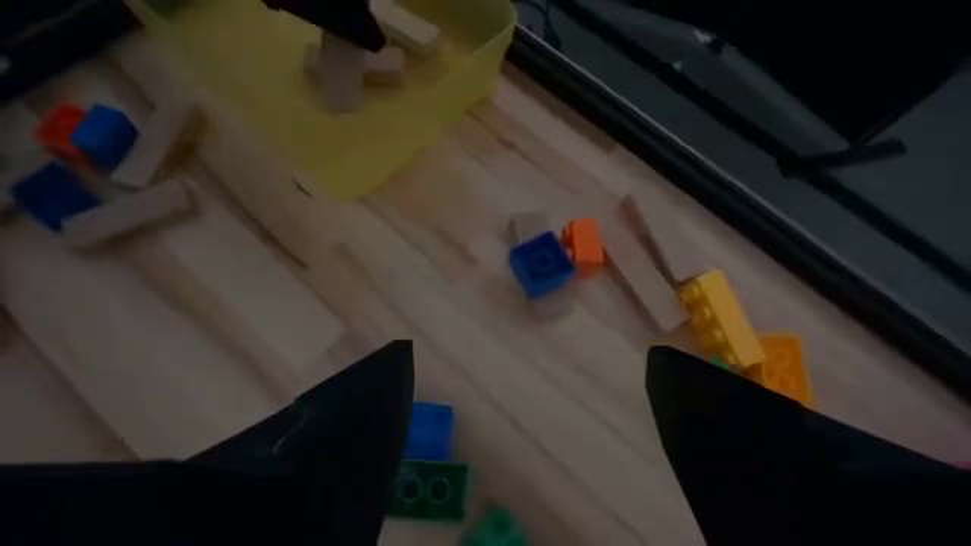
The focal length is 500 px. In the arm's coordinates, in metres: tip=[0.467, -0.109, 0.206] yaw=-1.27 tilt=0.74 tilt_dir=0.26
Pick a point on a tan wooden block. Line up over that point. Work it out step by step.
Tan wooden block: pixel (137, 211)
Spot straight below the gripper: (495, 432)
Offset right in the picture ≈ -0.239 m
Offset up in the picture ≈ 0.136 m
Picture right, in the arm's axes = (cos(yaw), sin(yaw)) = (cos(-1.27), sin(-1.27)) = (0.296, -0.955)
Picture up, in the arm's axes = (-sin(yaw), cos(yaw)) = (0.955, 0.296)
Move = offset right × picture right + offset up × picture up = -0.239 × (0.296, -0.955) + 0.136 × (0.955, 0.296) = (0.059, 0.269) m
Goal = tip + move = (0.467, -0.109) + (0.059, 0.269) = (0.526, 0.160) m
Length of the move = √(0.059² + 0.269²) = 0.275 m
Lined up before the move (within 0.02 m)? 0.275 ≥ 0.02, so no
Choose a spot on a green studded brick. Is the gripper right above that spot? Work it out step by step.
Green studded brick: pixel (433, 483)
Spot straight below the gripper: (495, 432)
Offset right in the picture ≈ -0.036 m
Offset up in the picture ≈ -0.030 m
Picture right, in the arm's axes = (cos(yaw), sin(yaw)) = (cos(-1.27), sin(-1.27)) = (0.296, -0.955)
Picture up, in the arm's axes = (-sin(yaw), cos(yaw)) = (0.955, 0.296)
Move = offset right × picture right + offset up × picture up = -0.036 × (0.296, -0.955) + (-0.030) × (0.955, 0.296) = (-0.039, 0.025) m
Goal = tip + move = (0.467, -0.109) + (-0.039, 0.025) = (0.428, -0.084) m
Length of the move = √((-0.039)² + 0.025²) = 0.046 m
Lined up (within 0.02 m)? 0.046 ≥ 0.02, so no
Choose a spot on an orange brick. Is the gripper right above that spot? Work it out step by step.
Orange brick: pixel (581, 232)
Spot straight below the gripper: (495, 432)
Offset right in the picture ≈ 0.057 m
Offset up in the picture ≈ 0.127 m
Picture right, in the arm's axes = (cos(yaw), sin(yaw)) = (cos(-1.27), sin(-1.27)) = (0.296, -0.955)
Picture up, in the arm's axes = (-sin(yaw), cos(yaw)) = (0.955, 0.296)
Move = offset right × picture right + offset up × picture up = 0.057 × (0.296, -0.955) + 0.127 × (0.955, 0.296) = (0.138, -0.017) m
Goal = tip + move = (0.467, -0.109) + (0.138, -0.017) = (0.605, -0.126) m
Length of the move = √(0.138² + (-0.017)²) = 0.139 m
Lined up (within 0.02 m)? 0.139 ≥ 0.02, so no
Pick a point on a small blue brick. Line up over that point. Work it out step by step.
Small blue brick: pixel (540, 264)
Spot straight below the gripper: (495, 432)
Offset right in the picture ≈ 0.028 m
Offset up in the picture ≈ 0.100 m
Picture right, in the arm's axes = (cos(yaw), sin(yaw)) = (cos(-1.27), sin(-1.27)) = (0.296, -0.955)
Picture up, in the arm's axes = (-sin(yaw), cos(yaw)) = (0.955, 0.296)
Move = offset right × picture right + offset up × picture up = 0.028 × (0.296, -0.955) + 0.100 × (0.955, 0.296) = (0.104, 0.003) m
Goal = tip + move = (0.467, -0.109) + (0.104, 0.003) = (0.571, -0.106) m
Length of the move = √(0.104² + 0.003²) = 0.104 m
Lined up before the move (within 0.02 m)? 0.104 ≥ 0.02, so no
